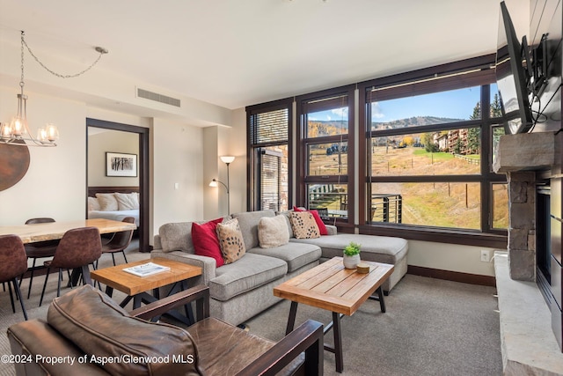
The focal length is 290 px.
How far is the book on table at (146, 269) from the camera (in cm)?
226.2
